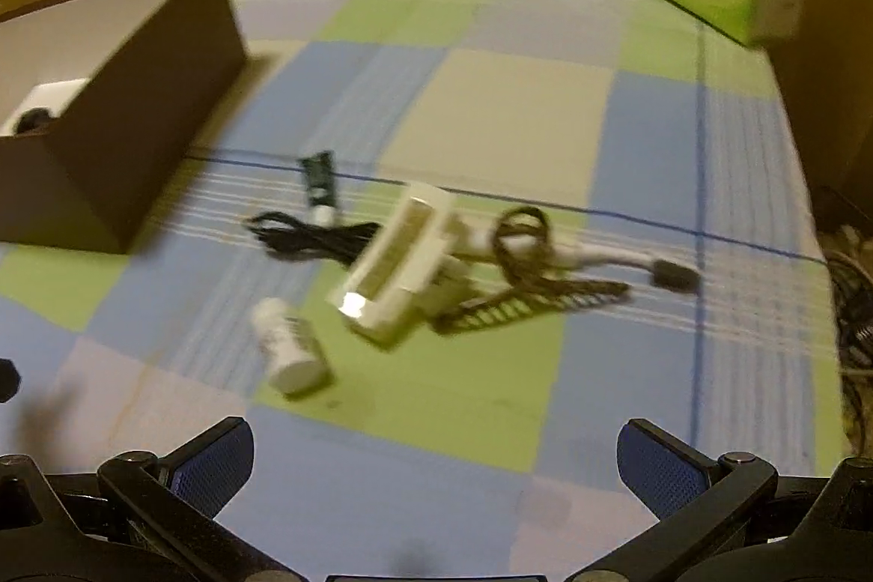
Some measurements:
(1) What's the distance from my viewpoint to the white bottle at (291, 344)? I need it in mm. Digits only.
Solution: 274
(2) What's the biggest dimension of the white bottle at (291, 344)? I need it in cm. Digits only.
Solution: 5.6
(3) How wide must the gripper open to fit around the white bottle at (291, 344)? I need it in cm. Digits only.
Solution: 2.8
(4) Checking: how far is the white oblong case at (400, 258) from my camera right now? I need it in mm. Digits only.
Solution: 297
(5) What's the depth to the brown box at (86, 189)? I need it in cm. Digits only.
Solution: 30.9
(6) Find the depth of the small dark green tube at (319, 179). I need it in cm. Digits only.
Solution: 37.1
